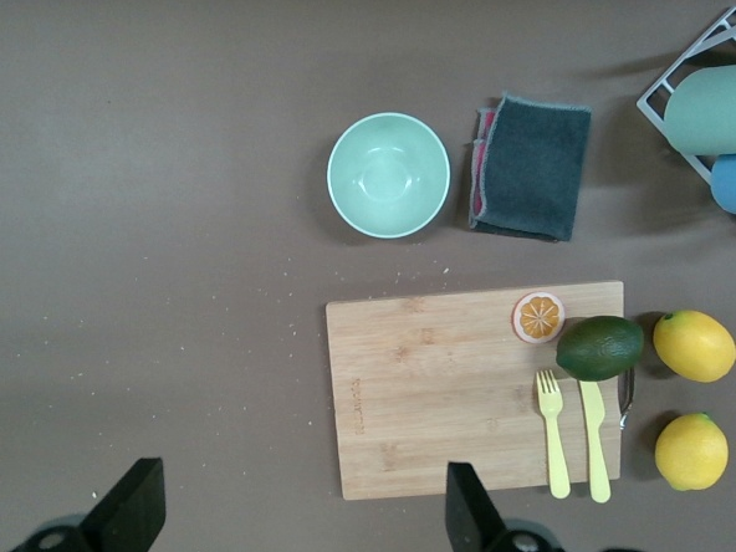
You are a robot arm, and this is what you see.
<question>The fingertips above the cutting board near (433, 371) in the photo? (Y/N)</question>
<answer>N</answer>
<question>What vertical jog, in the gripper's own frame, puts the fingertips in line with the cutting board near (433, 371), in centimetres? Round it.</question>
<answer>7 down</answer>
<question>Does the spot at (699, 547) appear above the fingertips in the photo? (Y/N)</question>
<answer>N</answer>
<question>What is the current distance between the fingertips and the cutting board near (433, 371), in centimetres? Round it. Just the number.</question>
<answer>40</answer>
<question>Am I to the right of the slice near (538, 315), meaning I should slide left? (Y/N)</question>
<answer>N</answer>
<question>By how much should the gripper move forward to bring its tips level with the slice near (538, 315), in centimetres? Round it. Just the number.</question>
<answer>36</answer>
